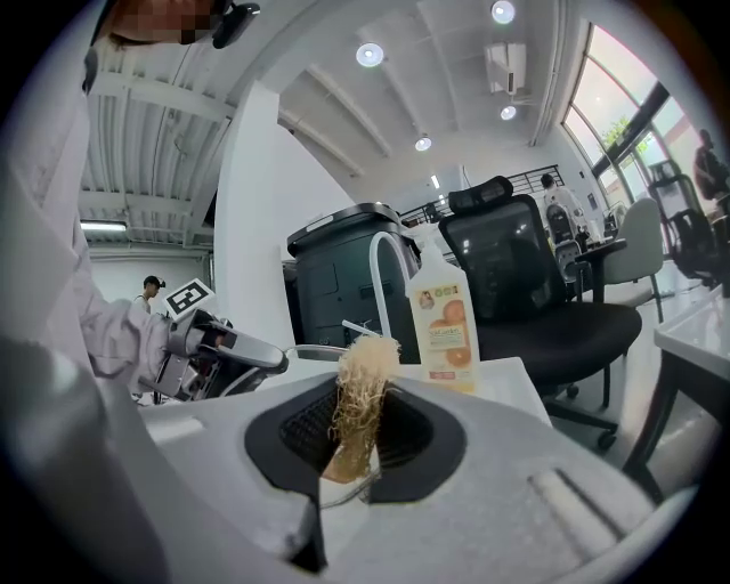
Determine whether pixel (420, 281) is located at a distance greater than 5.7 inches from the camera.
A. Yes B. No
A
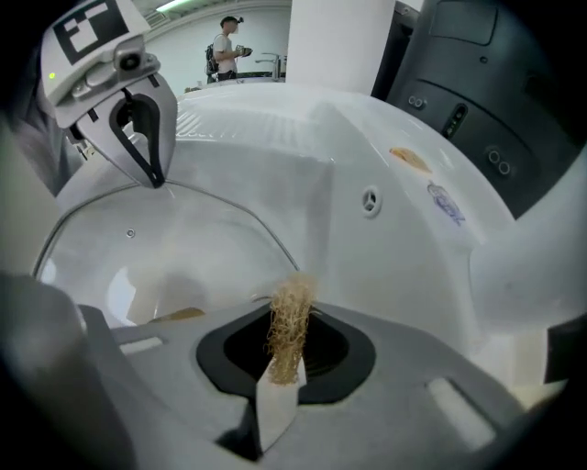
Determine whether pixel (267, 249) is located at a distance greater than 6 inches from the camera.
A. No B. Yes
B
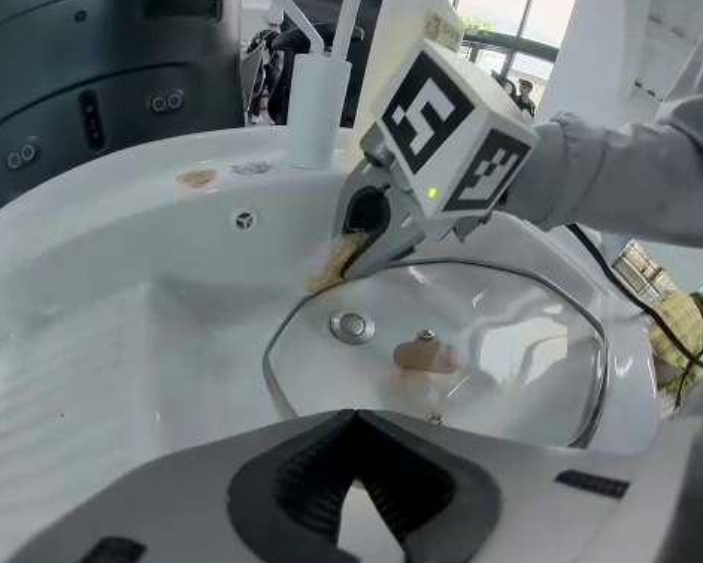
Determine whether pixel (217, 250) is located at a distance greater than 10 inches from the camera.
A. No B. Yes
A
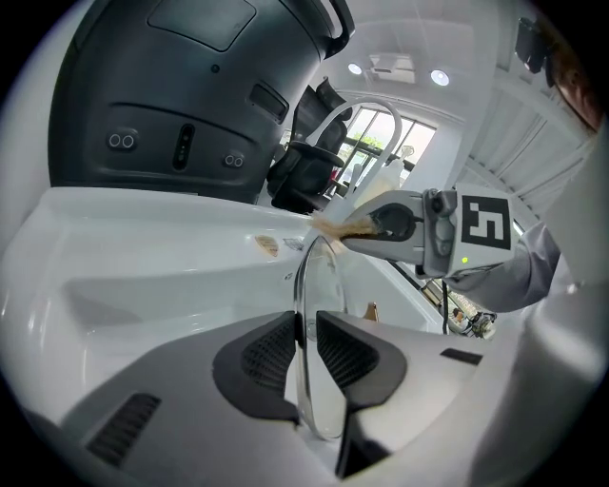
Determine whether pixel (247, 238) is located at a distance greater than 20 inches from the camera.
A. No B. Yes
A
